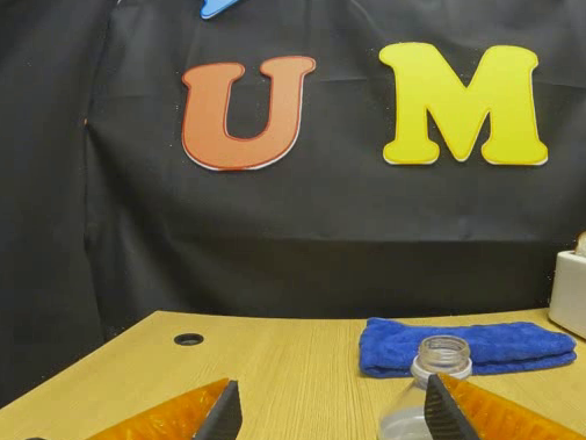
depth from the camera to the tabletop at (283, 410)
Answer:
37.5 cm
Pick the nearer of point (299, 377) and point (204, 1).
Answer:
point (299, 377)
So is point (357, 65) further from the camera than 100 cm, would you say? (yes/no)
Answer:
no
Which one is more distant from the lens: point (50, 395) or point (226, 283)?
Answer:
point (226, 283)
